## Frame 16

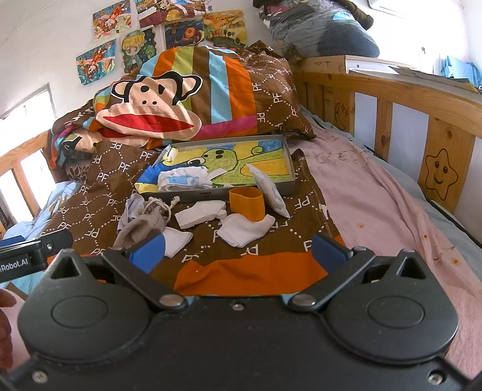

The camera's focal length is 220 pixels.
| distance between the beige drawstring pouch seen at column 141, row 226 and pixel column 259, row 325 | 354 millimetres |
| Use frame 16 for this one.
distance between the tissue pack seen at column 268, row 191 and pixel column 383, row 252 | 220 millimetres |
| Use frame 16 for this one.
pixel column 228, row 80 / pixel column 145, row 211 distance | 537 millimetres |
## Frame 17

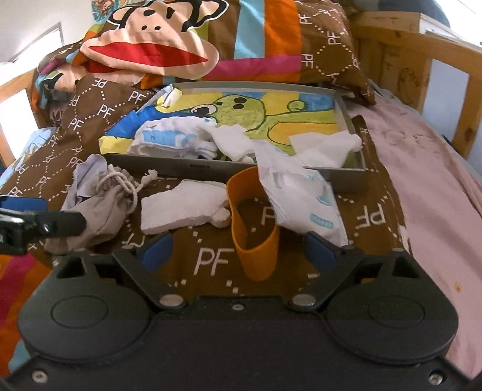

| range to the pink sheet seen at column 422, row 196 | 202 millimetres |
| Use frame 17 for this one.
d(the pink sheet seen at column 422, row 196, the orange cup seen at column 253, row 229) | 208 millimetres |
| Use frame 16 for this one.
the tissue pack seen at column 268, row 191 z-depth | 391 millimetres |
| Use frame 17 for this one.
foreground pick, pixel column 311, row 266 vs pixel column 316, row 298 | pixel column 316, row 298 |
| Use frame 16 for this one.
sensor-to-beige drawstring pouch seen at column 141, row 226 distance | 353 millimetres |
